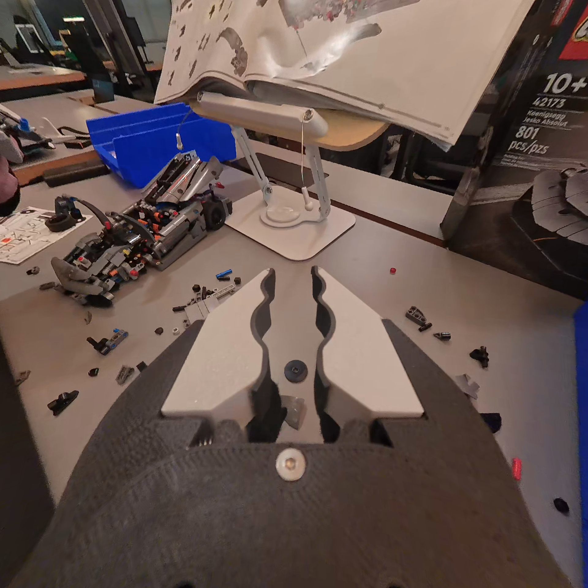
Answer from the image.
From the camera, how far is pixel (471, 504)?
That's 4.5 cm.
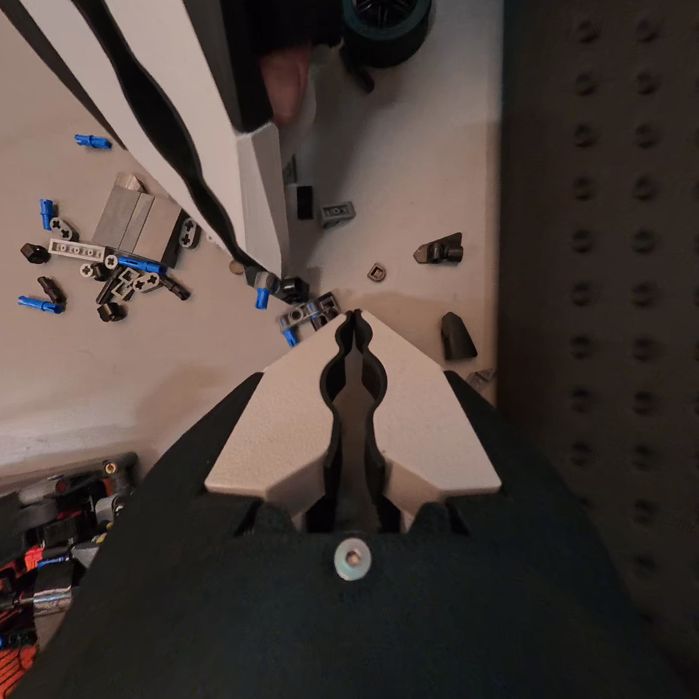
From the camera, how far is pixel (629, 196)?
That's 12.1 cm.
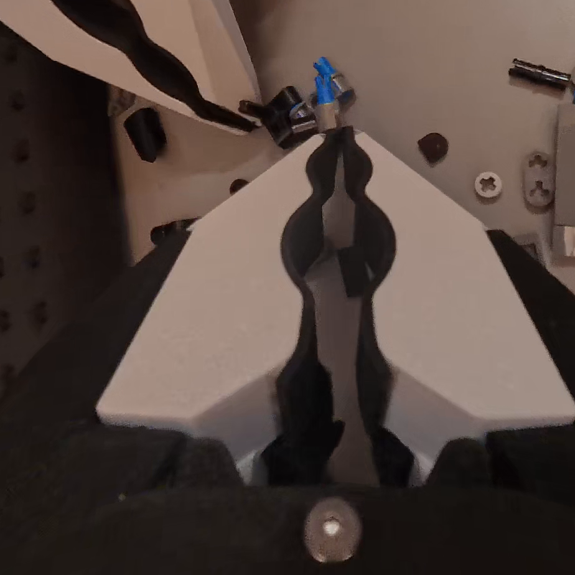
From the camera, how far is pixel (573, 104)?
That's 11.7 cm.
